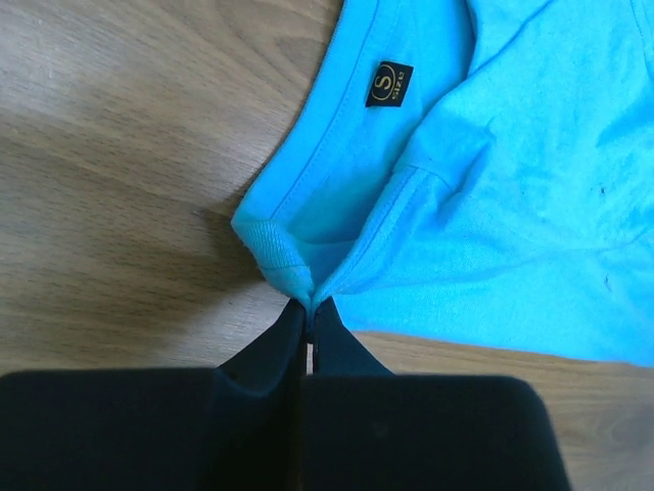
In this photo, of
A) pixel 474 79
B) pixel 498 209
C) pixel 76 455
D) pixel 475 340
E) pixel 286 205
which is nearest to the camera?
pixel 76 455

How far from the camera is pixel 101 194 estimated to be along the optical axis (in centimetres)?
12.6

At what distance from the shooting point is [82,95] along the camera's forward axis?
0.117 m

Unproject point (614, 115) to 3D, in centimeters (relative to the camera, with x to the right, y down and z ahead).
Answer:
(16.9, -8.0, 23.5)

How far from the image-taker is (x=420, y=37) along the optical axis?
165 millimetres

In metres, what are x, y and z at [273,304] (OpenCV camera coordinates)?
(-0.023, 0.022, 0.165)

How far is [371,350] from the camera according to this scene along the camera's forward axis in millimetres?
199

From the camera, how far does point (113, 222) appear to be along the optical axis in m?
0.130

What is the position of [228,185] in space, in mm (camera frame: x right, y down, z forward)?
(-37, -23, 144)

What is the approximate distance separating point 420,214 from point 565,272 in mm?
137

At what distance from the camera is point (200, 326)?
153 mm

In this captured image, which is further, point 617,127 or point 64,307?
point 617,127

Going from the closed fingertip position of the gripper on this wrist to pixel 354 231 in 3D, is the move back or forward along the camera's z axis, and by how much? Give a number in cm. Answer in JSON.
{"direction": "forward", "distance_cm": 2.2}

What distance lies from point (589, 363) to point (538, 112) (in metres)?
0.219

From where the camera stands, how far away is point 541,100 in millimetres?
204

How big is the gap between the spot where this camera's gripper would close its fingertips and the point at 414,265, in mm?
60

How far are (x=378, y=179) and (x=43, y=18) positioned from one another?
122 mm

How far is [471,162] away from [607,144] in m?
0.113

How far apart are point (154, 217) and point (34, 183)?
0.113 feet

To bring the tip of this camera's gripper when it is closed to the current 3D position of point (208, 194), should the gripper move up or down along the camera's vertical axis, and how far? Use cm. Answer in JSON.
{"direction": "up", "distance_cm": 3.8}

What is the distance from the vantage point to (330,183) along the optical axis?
6.40 inches

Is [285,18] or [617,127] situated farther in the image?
[617,127]

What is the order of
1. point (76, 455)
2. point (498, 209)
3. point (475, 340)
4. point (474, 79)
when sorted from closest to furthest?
point (76, 455), point (474, 79), point (498, 209), point (475, 340)

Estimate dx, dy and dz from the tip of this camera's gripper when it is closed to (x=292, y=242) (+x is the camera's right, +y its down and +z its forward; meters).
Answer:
(-0.008, -0.022, 0.006)

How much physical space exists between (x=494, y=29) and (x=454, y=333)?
15.2cm

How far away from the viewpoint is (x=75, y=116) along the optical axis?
4.63 inches

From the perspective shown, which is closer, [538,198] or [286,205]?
[286,205]
